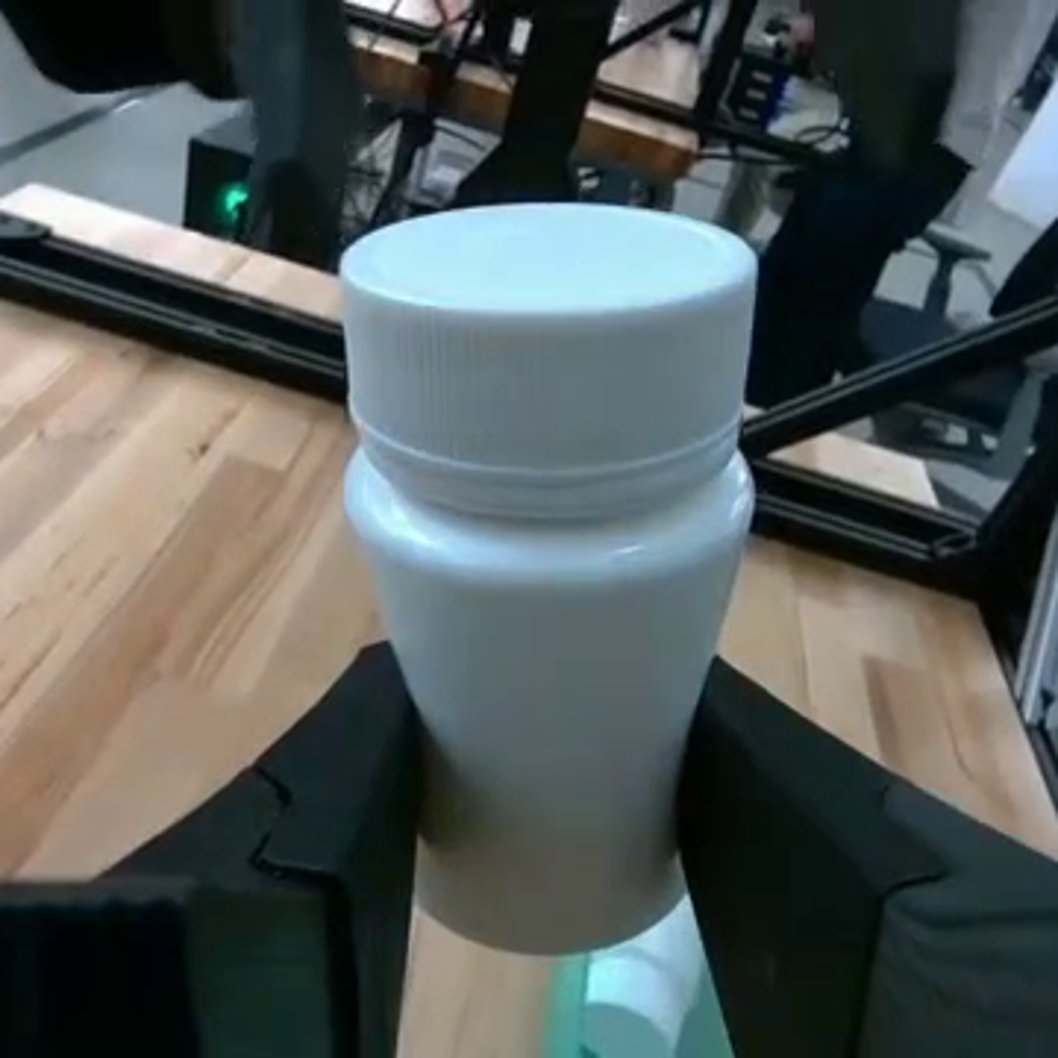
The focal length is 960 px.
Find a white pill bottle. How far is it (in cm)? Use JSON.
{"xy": [548, 530], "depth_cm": 7.5}
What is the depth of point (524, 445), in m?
0.071
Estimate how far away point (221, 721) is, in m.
0.412
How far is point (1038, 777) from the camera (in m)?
0.513
